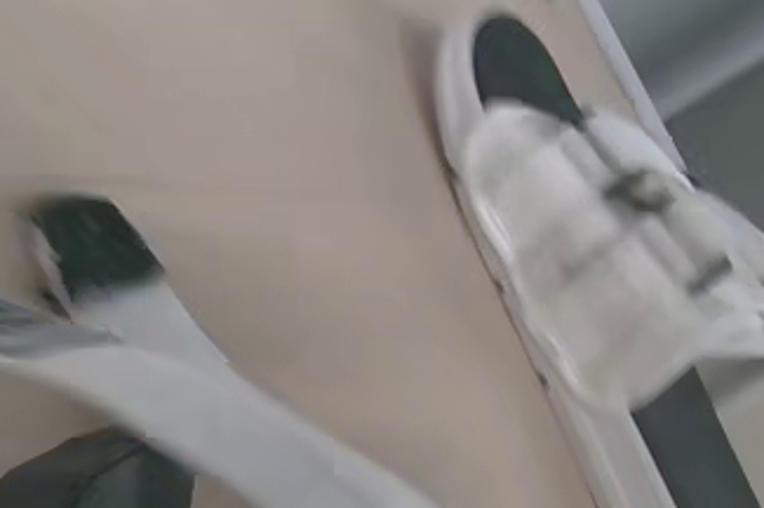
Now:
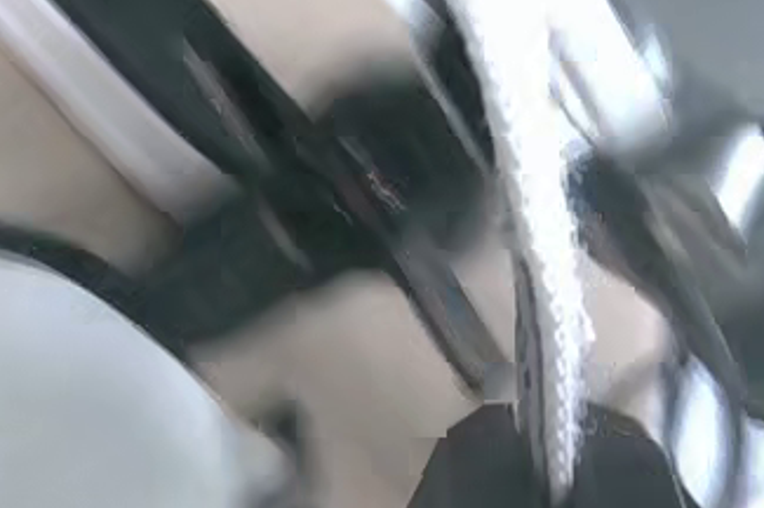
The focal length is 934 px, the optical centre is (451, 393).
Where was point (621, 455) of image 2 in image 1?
on the gripper
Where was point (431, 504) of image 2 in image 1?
on the gripper
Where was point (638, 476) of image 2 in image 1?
on the gripper
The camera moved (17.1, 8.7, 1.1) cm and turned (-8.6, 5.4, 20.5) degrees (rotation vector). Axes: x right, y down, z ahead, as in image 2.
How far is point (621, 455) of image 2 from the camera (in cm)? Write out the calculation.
Match in image 1: it moves with the camera, so can't triangulate
Estimated depth ≈ 7.6 cm
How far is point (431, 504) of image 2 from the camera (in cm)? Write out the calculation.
Match in image 1: it moves with the camera, so can't triangulate
Estimated depth ≈ 7.2 cm
